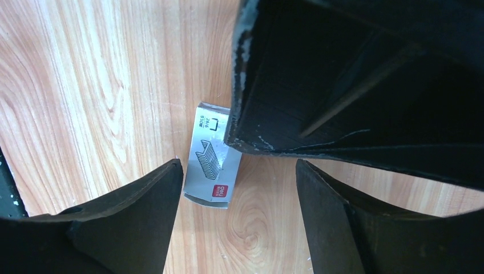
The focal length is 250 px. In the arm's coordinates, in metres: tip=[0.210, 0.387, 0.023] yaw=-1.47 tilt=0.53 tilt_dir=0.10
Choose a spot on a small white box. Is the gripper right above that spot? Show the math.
Small white box: at (214, 159)
Spot straight below the gripper: (229, 165)
Offset right in the picture ≈ -0.008 m
Offset up in the picture ≈ 0.009 m
Picture right, in the arm's axes = (cos(yaw), sin(yaw)) = (cos(-1.47), sin(-1.47)) = (0.101, -0.995)
Picture up, in the arm's axes = (-sin(yaw), cos(yaw)) = (0.995, 0.101)
Move = offset right × picture right + offset up × picture up = -0.008 × (0.101, -0.995) + 0.009 × (0.995, 0.101) = (0.008, 0.009) m
Goal = tip + move = (0.210, 0.387) + (0.008, 0.009) = (0.218, 0.396) m
Distance to move = √(0.008² + 0.009²) = 0.012 m
Lined up (within 0.02 m)? 0.012 < 0.02, so yes
